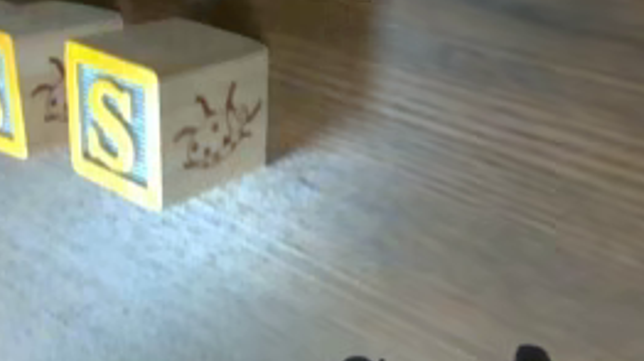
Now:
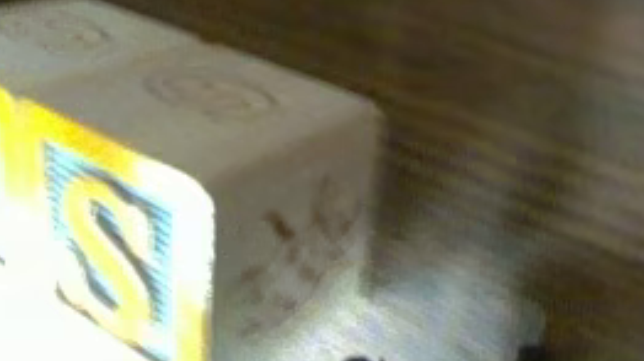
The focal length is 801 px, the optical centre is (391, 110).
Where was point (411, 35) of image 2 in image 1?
[270, 5]
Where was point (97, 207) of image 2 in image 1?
[106, 97]
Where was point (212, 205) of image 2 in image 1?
[158, 82]
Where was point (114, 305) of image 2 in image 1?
[116, 155]
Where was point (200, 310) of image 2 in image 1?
[157, 146]
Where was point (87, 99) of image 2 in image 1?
[90, 44]
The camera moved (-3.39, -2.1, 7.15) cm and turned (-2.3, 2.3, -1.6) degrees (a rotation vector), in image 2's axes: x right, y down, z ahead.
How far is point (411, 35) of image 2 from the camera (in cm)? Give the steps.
Match in image 1: (270, 5)
Lens distortion: small
Without the rotation = (270, 5) rotated by (2.3, -2.3, 1.6) degrees = (240, -33)
Shift in x = 240 - 411 = -171 px
Pixels from centre = 240 - 391 = -151 px
Depth = (focal length * move right - pixels from centre * move ahead) / shift = (801 * (-3.39) - (-151) * 7.15) / (-171) = (-2715.39 - (-1079.65)) / (-171) = -1635.74 / (-171) = 9.6 cm
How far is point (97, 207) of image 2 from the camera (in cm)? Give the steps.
Match in image 1: (106, 97)
Lens distortion: small
Without the rotation = (106, 97) rotated by (2.3, -2.3, 1.6) degrees = (70, 56)
Shift in y = 56 - 207 = -151 px
Pixels from centre = 56 - 110 = -54 px
Depth = (focal length * move down - pixels from centre * move ahead) / shift = (801 * (-2.1) - (-54) * 7.15) / (-151) = (-1682.1 - (-386.1)) / (-151) = -1296 / (-151) = 8.6 cm
